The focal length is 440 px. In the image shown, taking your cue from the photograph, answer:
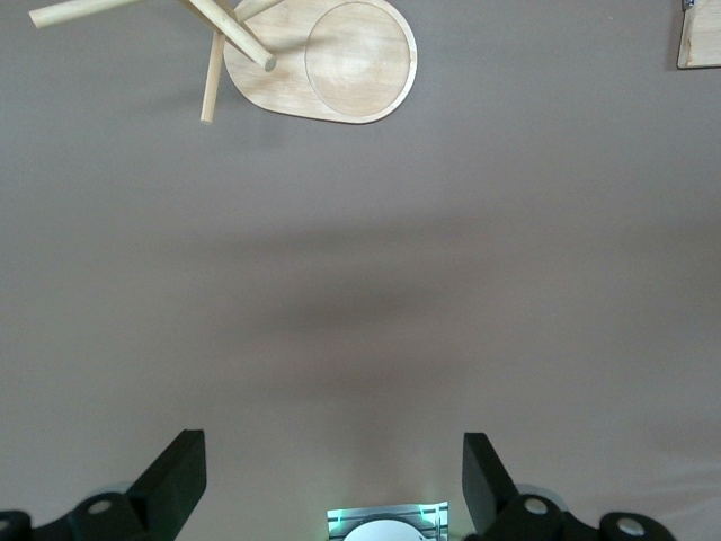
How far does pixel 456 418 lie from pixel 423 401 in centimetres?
6.0

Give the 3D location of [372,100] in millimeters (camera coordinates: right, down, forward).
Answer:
(10, -202, 505)

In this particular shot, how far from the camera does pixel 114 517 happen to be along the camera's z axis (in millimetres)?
100

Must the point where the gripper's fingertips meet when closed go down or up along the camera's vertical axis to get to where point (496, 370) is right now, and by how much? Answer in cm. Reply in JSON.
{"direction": "down", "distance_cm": 7.4}

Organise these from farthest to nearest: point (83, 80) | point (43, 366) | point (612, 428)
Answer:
point (612, 428), point (43, 366), point (83, 80)

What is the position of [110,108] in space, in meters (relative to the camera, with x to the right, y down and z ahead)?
(-0.293, -0.193, 0.501)

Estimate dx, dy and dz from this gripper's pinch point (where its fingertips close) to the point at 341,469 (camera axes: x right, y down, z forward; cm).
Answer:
(-2.4, 23.6, 50.4)

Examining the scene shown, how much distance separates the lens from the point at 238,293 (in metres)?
0.58

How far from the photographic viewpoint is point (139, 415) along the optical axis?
62.7 cm

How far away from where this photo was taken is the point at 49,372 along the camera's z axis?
60.1cm

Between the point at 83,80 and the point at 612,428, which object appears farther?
the point at 612,428

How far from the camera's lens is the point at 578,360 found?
0.62 m

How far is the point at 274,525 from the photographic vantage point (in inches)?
27.51

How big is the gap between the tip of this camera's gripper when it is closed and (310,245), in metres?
0.41

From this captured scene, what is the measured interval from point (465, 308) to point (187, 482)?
0.50 metres

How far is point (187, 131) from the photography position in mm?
512

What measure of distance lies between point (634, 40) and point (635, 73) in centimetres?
3.6

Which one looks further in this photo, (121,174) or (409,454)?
(409,454)

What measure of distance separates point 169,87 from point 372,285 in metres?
0.34

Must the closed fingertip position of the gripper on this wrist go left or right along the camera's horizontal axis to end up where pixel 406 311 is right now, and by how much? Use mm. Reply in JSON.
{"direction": "right", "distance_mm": 67}

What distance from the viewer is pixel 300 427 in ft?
2.11

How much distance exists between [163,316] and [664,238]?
2.208 feet

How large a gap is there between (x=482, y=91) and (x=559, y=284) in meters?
0.27

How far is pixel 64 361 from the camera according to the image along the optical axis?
597 millimetres

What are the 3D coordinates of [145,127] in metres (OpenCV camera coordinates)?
(-0.256, -0.173, 0.509)

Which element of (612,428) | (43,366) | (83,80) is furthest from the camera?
(612,428)
